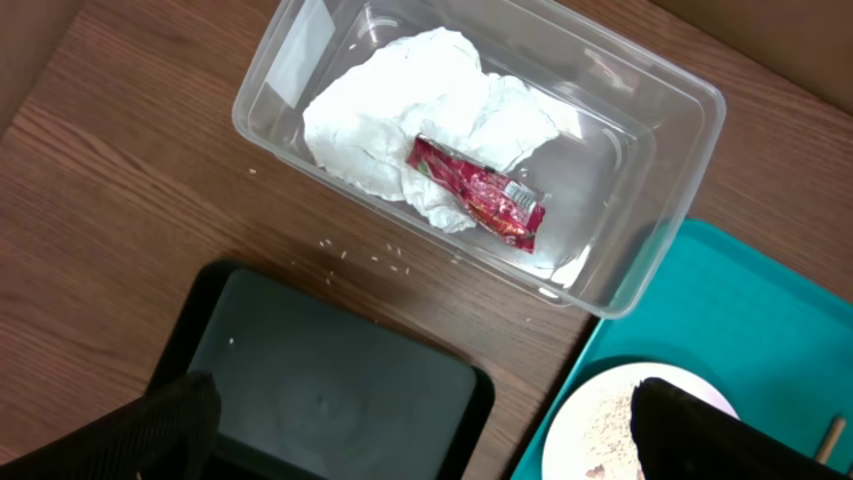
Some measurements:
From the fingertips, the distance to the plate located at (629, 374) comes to 0.360 m.
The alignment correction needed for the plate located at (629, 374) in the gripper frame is 0.183 m right and 0.209 m down.
